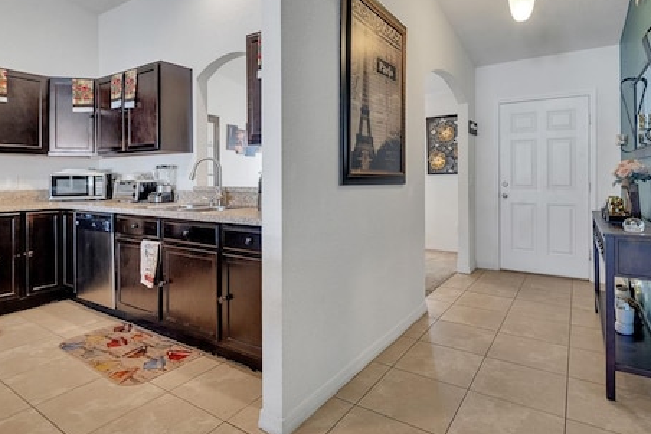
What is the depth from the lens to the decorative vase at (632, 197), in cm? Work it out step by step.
Edge pixels: (630, 181), (634, 217)
Real size parallel to the image plane ~ 24.3 cm
Size in the image = sqrt((634 - 630)**2 + (217 - 181)**2) = 36 px
Focal length ~ 370 px
Depth = focal length * real size / size in the image = 370 * 24.3 / 36 = 249.8 cm
